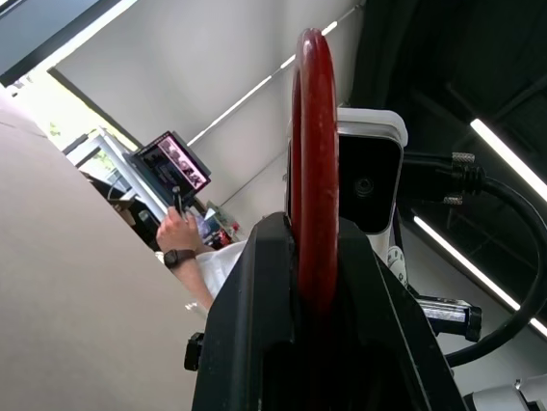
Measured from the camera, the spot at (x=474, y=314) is 6 inches away.
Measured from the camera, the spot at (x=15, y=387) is 8 inches away.
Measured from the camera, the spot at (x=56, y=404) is 8 inches away.
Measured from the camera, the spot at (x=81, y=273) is 14 inches away.
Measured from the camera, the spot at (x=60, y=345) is 10 inches away.
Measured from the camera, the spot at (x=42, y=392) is 8 inches away.
